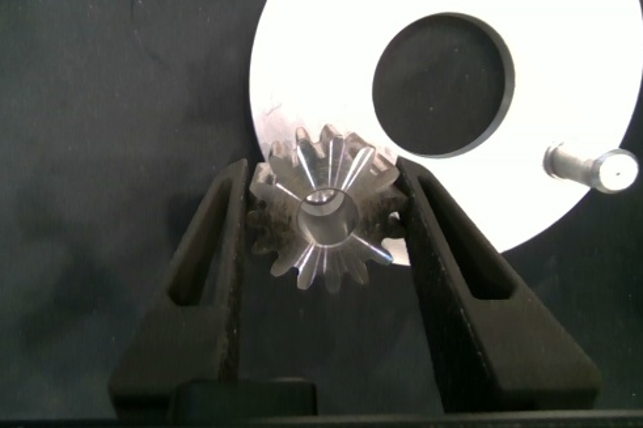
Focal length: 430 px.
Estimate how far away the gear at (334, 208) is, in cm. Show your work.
Physical size ≈ 3.5 cm
Endpoints: (257, 202), (392, 214)
Size in the image = sqrt((392 - 257)^2 + (214 - 202)^2) = 136 px
Depth = focal length * physical size / size in the image = 430 * 3.5 / 136 = 11.1 cm
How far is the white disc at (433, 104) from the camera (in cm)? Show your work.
Physical size ≈ 13.5 cm
Endpoints: (252, 104), (634, 104)
Size in the image = 634 - 252 = 382 px
Depth = focal length * physical size / size in the image = 430 * 13.5 / 382 = 15.2 cm
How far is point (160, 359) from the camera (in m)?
0.07
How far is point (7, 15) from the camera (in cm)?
15.4
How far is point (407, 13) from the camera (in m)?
0.14
